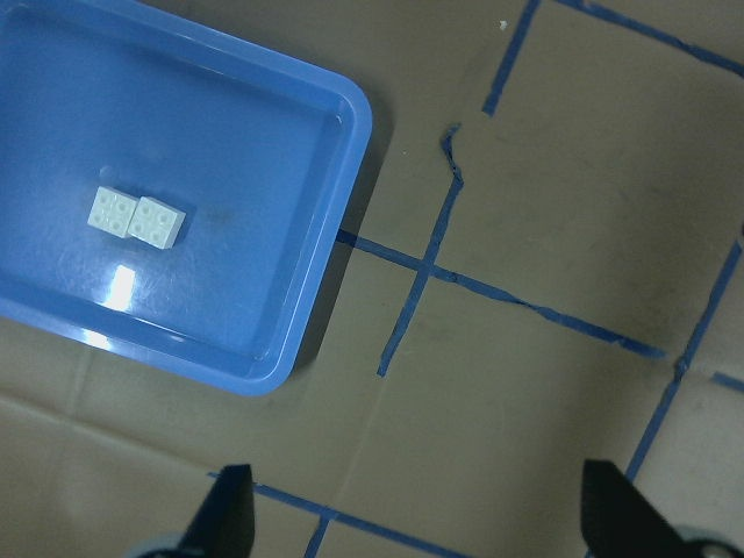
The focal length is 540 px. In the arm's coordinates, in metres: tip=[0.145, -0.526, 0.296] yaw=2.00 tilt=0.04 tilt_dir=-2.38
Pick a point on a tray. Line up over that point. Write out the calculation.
Tray: at (135, 99)
Going straight down, the gripper lands at: (394, 322)
Offset right in the image ≈ -0.207 m
Offset up in the image ≈ 0.188 m
Image right, in the arm's axes = (cos(yaw), sin(yaw)) = (cos(2.00), sin(2.00)) = (-0.416, 0.909)
Image up, in the arm's axes = (-sin(yaw), cos(yaw)) = (-0.909, -0.416)
Move = offset right * image right + offset up * image up = -0.207 * (-0.416, 0.909) + 0.188 * (-0.909, -0.416) = (-0.085, -0.266) m
Target = tip + move = (0.145, -0.526) + (-0.085, -0.266) = (0.060, -0.792) m
Length of the move = sqrt((-0.085)^2 + (-0.266)^2) = 0.279 m
Already lined up (within 0.02 m)? 0.279 >= 0.02, so no
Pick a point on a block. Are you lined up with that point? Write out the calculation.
Block: at (112, 209)
Going straight down, the gripper lands at: (394, 322)
Offset right in the image ≈ -0.224 m
Offset up in the image ≈ 0.098 m
Image right, in the arm's axes = (cos(yaw), sin(yaw)) = (cos(2.00), sin(2.00)) = (-0.416, 0.909)
Image up, in the arm's axes = (-sin(yaw), cos(yaw)) = (-0.909, -0.416)
Move = offset right * image right + offset up * image up = -0.224 * (-0.416, 0.909) + 0.098 * (-0.909, -0.416) = (0.004, -0.244) m
Target = tip + move = (0.145, -0.526) + (0.004, -0.244) = (0.149, -0.770) m
Length of the move = sqrt(0.004^2 + (-0.244)^2) = 0.244 m
Lined up (within 0.02 m)? 0.244 >= 0.02, so no
